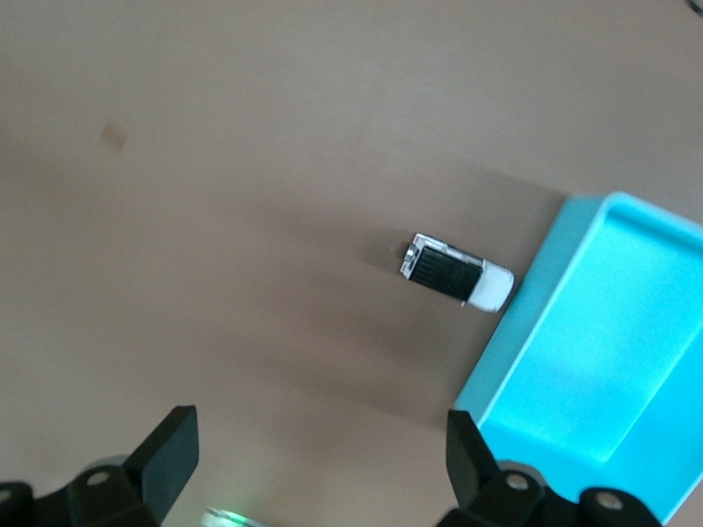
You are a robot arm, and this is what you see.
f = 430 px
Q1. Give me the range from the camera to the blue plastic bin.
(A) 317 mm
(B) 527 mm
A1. (B) 527 mm

